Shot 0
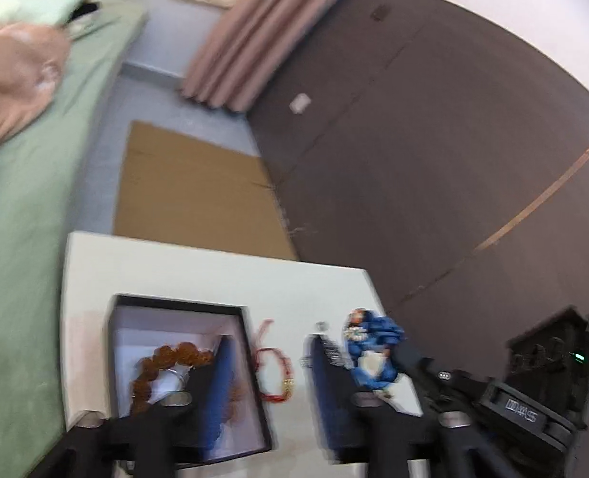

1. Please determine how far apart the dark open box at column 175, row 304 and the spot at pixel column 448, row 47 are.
Measured in 3D, the distance from the dark open box at column 175, row 304 to the spot at pixel column 448, row 47 is 112.6 cm.
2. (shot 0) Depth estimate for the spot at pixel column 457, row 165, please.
The depth at the spot at pixel column 457, row 165 is 73.9 cm.
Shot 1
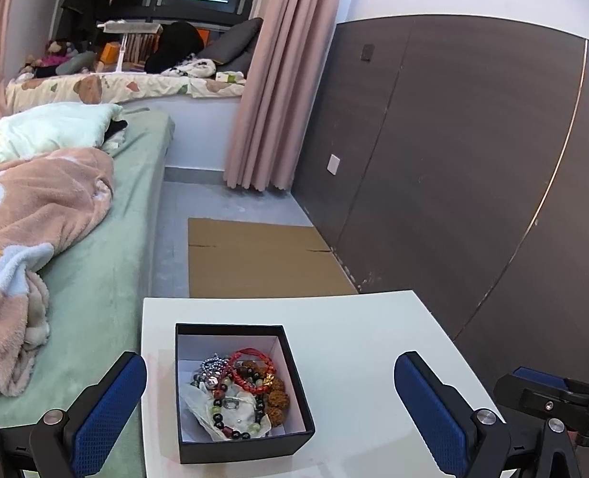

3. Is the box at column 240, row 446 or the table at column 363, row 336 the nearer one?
Of the box at column 240, row 446 and the table at column 363, row 336, the camera is closer to the box.
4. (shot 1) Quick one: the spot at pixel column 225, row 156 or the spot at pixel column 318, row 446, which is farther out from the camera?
Out of the spot at pixel column 318, row 446 and the spot at pixel column 225, row 156, the one further from the camera is the spot at pixel column 225, row 156.
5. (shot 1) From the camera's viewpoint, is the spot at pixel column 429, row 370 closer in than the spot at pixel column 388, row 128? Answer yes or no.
Yes
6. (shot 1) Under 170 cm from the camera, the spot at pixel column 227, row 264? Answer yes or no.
Yes
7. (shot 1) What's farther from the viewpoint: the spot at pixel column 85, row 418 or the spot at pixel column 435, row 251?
Out of the spot at pixel column 85, row 418 and the spot at pixel column 435, row 251, the one further from the camera is the spot at pixel column 435, row 251.
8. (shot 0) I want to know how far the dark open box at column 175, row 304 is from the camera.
The camera is separated from the dark open box at column 175, row 304 by 19.8 cm.
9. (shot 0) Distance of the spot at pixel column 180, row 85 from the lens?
Along the camera's viewing axis, the spot at pixel column 180, row 85 is 139.6 cm out.
